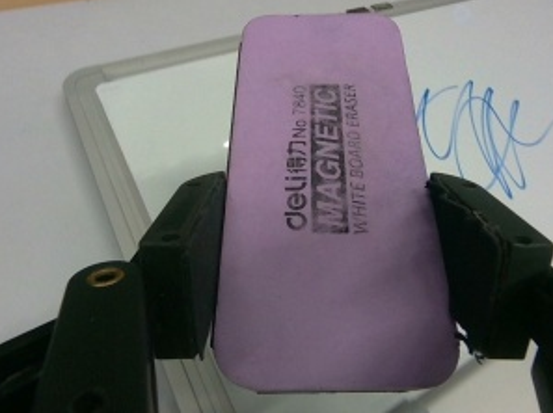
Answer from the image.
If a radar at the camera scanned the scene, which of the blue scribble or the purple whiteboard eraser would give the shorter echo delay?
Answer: the purple whiteboard eraser
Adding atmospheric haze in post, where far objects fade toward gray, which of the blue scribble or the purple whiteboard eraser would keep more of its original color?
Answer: the purple whiteboard eraser
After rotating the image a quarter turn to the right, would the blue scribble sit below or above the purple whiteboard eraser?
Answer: below
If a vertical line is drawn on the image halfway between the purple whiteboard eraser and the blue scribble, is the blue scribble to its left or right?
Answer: right
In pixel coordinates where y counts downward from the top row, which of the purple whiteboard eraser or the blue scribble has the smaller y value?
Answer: the blue scribble
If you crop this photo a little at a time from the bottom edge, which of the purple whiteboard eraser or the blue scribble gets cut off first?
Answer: the purple whiteboard eraser
